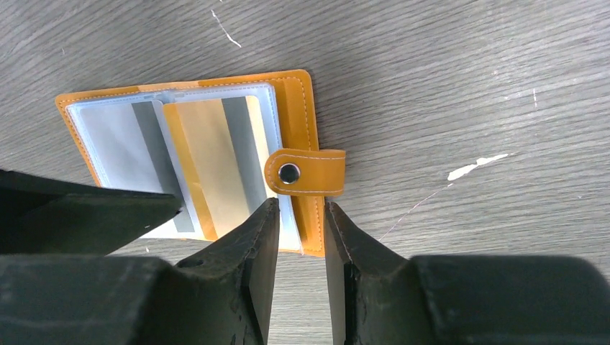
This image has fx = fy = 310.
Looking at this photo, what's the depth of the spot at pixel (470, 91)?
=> 133 millimetres.
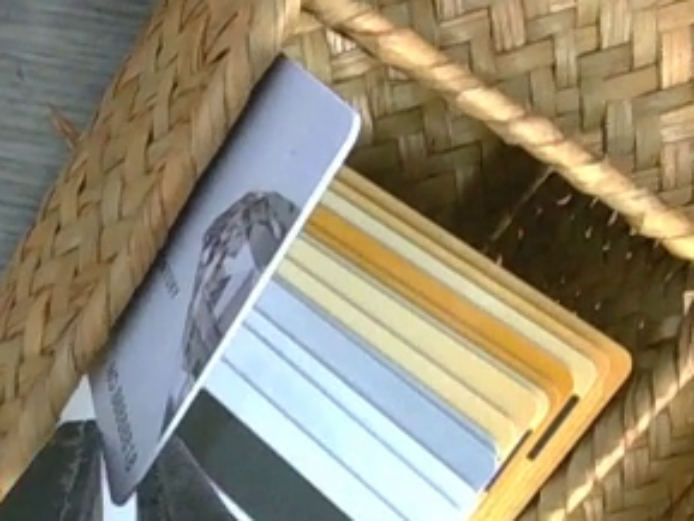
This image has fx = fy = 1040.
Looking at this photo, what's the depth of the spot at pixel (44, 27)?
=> 179 millimetres.
